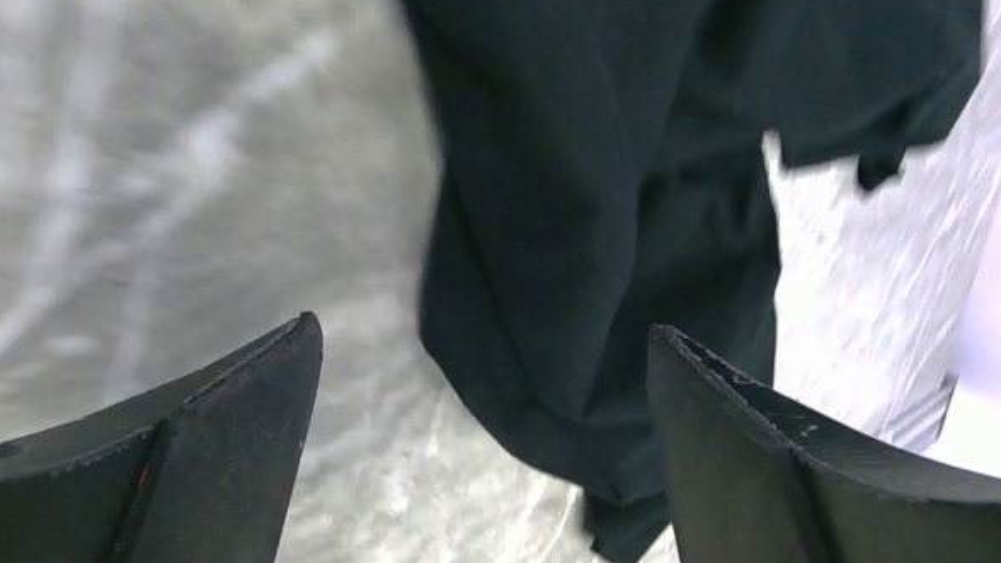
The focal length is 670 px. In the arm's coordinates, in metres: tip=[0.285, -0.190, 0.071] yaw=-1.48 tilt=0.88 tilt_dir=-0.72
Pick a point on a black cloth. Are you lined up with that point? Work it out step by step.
Black cloth: at (630, 11)
Going straight down, the gripper lands at: (350, 267)
Gap right in the image ≈ 0.090 m
Gap up in the image ≈ 0.071 m
Image right, in the arm's axes = (cos(yaw), sin(yaw)) = (cos(-1.48), sin(-1.48)) = (0.091, -0.996)
Image up, in the arm's axes = (-sin(yaw), cos(yaw)) = (0.996, 0.091)
Move = gap right * image right + gap up * image up = 0.090 * (0.091, -0.996) + 0.071 * (0.996, 0.091) = (0.079, -0.083) m
New position = tip + move = (0.285, -0.190) + (0.079, -0.083) = (0.364, -0.273) m
Distance to move = sqrt(0.079^2 + (-0.083)^2) = 0.115 m
Lined up (within 0.02 m)? 0.115 >= 0.02, so no
